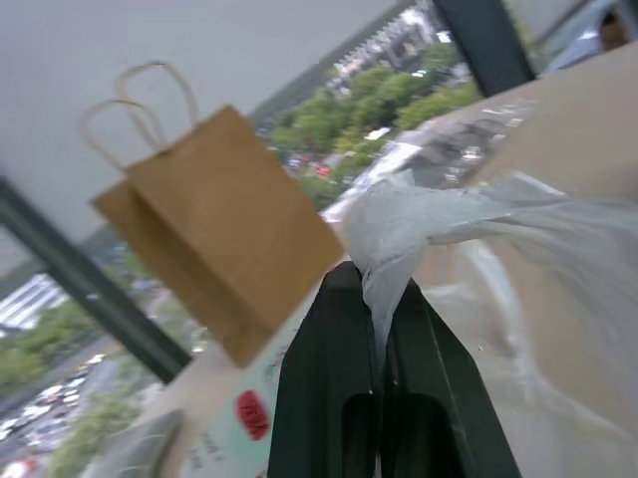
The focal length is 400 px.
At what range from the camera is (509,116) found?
1.489 feet

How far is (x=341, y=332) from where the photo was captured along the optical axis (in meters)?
0.063

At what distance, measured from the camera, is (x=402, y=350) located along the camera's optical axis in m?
0.061

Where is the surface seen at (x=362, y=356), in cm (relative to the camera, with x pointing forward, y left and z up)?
(6.0, -0.7, -1.8)

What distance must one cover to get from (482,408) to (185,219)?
343mm

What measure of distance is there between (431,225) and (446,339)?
24 mm

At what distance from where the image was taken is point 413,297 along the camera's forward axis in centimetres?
6.9

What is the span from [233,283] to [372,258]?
0.319 meters

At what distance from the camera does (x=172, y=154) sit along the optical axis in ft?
1.122

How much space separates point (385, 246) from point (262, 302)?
32.1 cm

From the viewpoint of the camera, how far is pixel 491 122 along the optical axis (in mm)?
462

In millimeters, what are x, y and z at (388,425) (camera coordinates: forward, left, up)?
(62, -11, -29)

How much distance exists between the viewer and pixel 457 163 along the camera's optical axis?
1.418ft

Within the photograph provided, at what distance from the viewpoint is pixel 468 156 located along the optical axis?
432mm

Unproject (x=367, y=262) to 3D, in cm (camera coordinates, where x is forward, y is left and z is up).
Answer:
(7.7, -0.9, -0.4)

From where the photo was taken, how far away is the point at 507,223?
0.082 metres
